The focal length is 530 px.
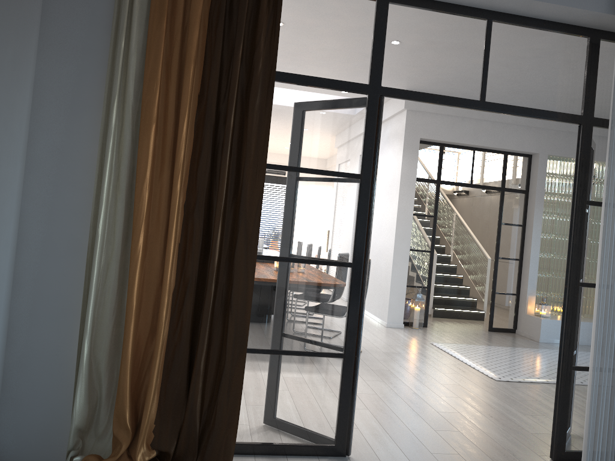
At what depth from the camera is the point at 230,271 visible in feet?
8.54

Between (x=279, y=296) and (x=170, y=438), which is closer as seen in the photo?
(x=170, y=438)

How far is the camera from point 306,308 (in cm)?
303

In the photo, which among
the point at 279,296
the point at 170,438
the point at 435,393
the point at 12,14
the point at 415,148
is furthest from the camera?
the point at 415,148

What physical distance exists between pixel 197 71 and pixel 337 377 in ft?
6.04

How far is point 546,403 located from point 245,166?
3.52 meters

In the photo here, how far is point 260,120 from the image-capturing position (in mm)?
2622

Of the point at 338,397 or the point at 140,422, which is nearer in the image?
the point at 140,422

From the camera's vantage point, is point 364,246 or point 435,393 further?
point 435,393

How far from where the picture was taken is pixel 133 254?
2.52m

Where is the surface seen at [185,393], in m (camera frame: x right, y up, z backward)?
(-0.59, -0.86, -2.57)

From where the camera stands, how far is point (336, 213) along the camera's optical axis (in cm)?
306

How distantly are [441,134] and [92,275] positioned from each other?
6.07 metres

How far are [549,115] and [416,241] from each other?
15.0 feet

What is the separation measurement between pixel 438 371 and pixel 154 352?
3.51 metres

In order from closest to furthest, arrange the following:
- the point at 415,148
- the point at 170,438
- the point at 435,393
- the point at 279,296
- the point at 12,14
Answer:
the point at 12,14 < the point at 170,438 < the point at 279,296 < the point at 435,393 < the point at 415,148

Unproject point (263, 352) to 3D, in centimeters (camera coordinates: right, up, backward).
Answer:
(-25, -76, -298)

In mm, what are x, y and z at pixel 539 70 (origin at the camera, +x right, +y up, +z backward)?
(1431, 900, -3281)

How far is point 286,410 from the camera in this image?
118 inches

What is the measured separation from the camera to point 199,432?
2.53 meters

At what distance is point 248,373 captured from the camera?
297 centimetres

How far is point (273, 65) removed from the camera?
2.62m

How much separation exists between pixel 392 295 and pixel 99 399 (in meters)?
5.37
